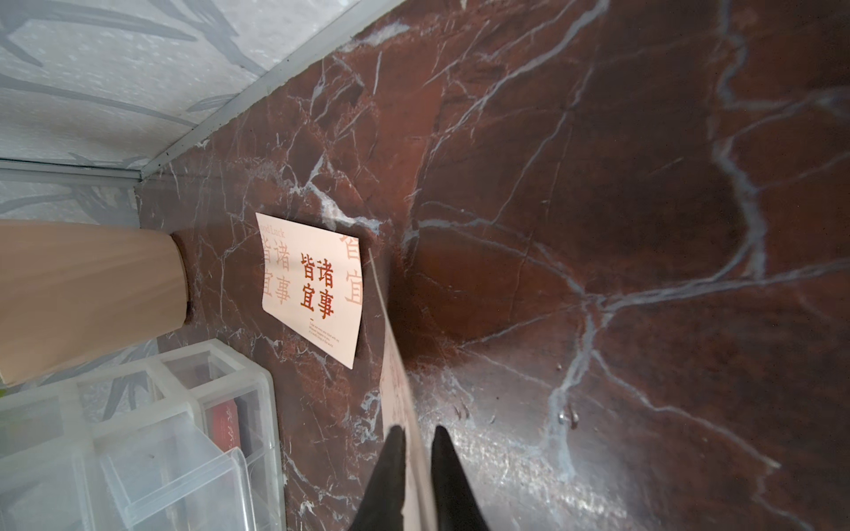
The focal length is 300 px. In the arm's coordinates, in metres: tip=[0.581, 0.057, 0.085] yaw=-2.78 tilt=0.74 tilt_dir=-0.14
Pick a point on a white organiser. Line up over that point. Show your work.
White organiser: at (169, 426)
Where the gripper would land: (506, 359)
Gap right in the image ≈ -0.267 m
Gap up in the image ≈ -0.104 m
Image right, in the arm's axes = (cos(yaw), sin(yaw)) = (cos(-2.78), sin(-2.78)) = (-0.935, -0.354)
Image up, in the arm's axes = (-sin(yaw), cos(yaw)) = (0.354, -0.935)
Move = gap right × image right + gap up × image up = -0.267 × (-0.935, -0.354) + (-0.104) × (0.354, -0.935) = (0.213, 0.192) m
New position = tip + move = (0.581, 0.057) + (0.213, 0.192) = (0.794, 0.249) m
Distance to move = √(0.213² + 0.192²) = 0.287 m
Lined up before moving (within 0.02 m)? 0.287 ≥ 0.02, so no
